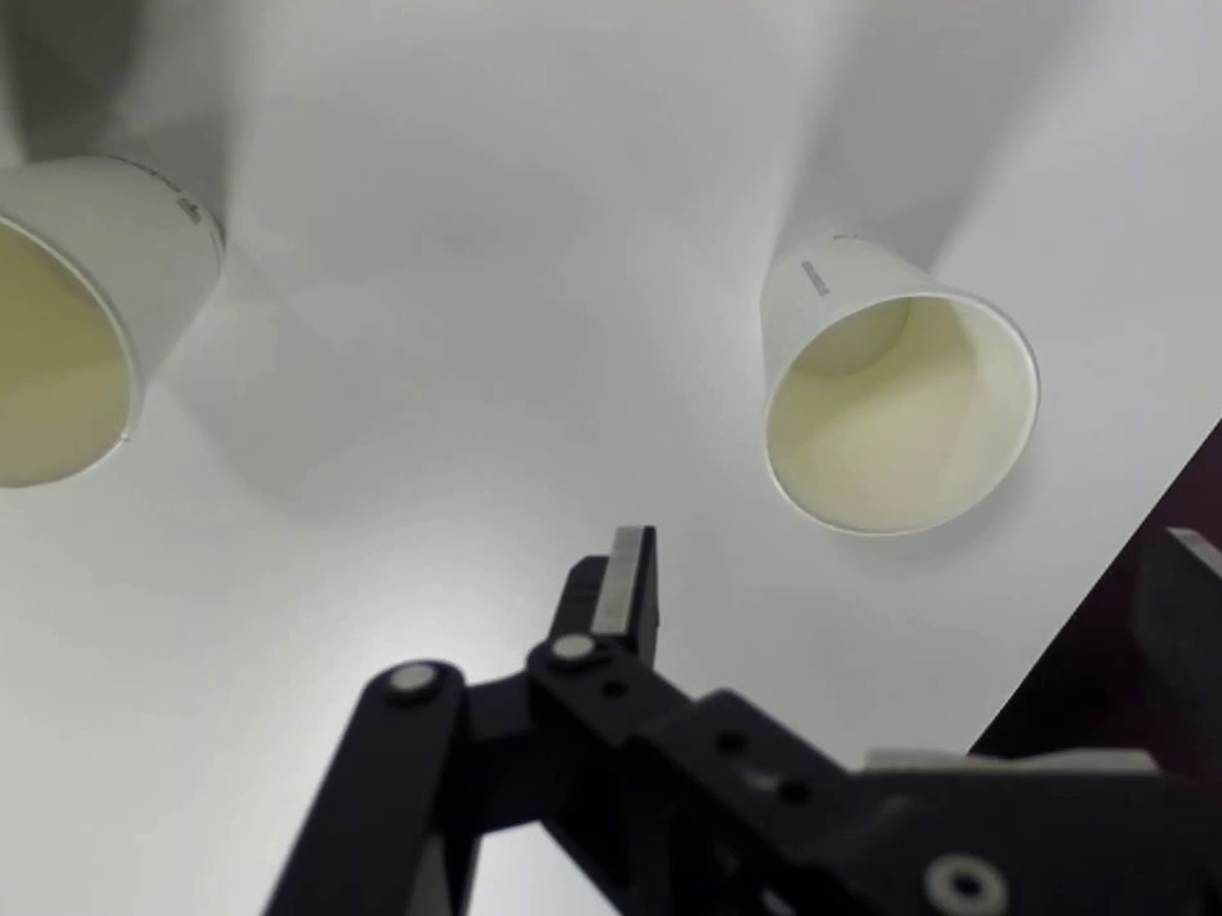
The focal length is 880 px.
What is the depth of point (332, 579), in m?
0.362
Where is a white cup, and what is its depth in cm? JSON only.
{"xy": [63, 249], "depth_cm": 20.2}
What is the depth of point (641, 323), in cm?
31.8
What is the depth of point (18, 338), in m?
0.258
